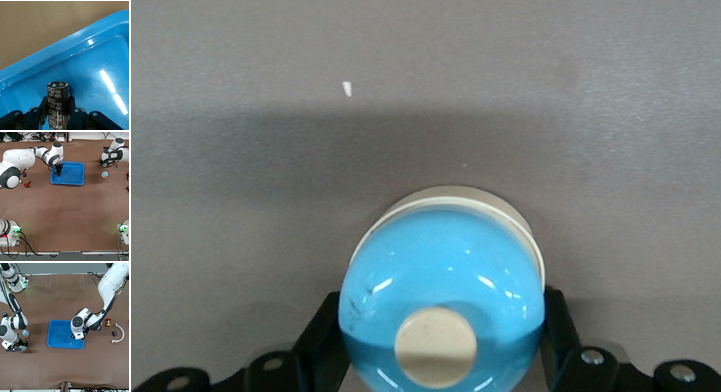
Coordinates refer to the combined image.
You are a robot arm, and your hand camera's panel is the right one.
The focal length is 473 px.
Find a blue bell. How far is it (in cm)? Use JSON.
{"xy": [445, 313], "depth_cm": 11.0}
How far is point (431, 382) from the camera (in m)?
0.112
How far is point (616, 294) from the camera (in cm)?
15.3
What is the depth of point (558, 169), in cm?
15.2
